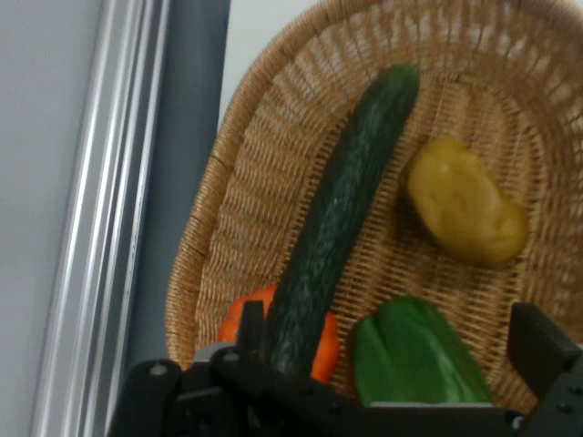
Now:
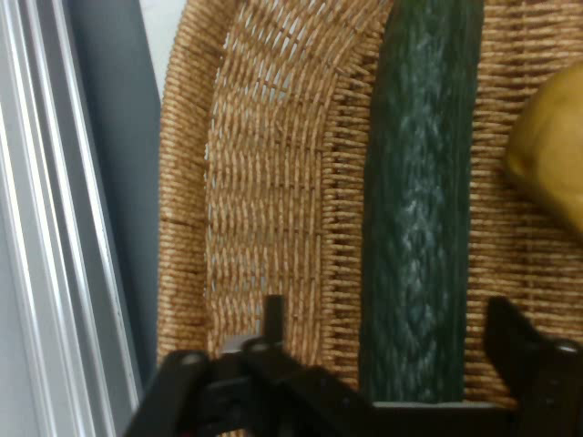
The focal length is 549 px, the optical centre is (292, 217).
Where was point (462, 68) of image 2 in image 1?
[390, 125]
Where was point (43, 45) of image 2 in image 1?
[145, 53]
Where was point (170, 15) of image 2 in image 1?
[245, 59]
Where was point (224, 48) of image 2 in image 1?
[274, 82]
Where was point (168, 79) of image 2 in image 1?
[240, 88]
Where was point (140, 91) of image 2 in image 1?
[198, 107]
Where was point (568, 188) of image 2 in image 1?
[419, 191]
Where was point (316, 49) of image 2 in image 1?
[324, 99]
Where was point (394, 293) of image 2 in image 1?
[321, 218]
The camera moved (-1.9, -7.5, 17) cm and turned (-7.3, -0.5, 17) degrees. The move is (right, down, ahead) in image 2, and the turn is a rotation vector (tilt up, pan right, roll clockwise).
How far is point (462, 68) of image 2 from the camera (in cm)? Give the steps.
Same point in image 1: (390, 125)
Lens distortion: small
Corrected for the turn = (390, 125) rotated by (7.3, 0.5, -17) degrees = (355, 25)
Shift in x = 355 - 462 = -107 px
Pixels from centre = 355 - 292 = 63 px
Depth = (focal length * move right - pixels from centre * move ahead) / shift = (549 * (-1.9) - 63 * 17) / (-107) = (-1043.1 - 1071) / (-107) = -2114.1 / (-107) = 19.8 cm
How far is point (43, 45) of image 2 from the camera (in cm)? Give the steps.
Same point in image 1: (145, 53)
Lens distortion: small
Corrected for the turn = (145, 53) rotated by (7.3, 0.5, -17) degrees = (90, 28)
Shift in x = 90 - 43 = 47 px
Pixels from centre = 90 - 292 = -202 px
Depth = (focal length * move right - pixels from centre * move ahead) / shift = (549 * (-1.9) - (-202) * 17) / 47 = (-1043.1 - (-3434)) / 47 = 2390.9 / 47 = 50.9 cm
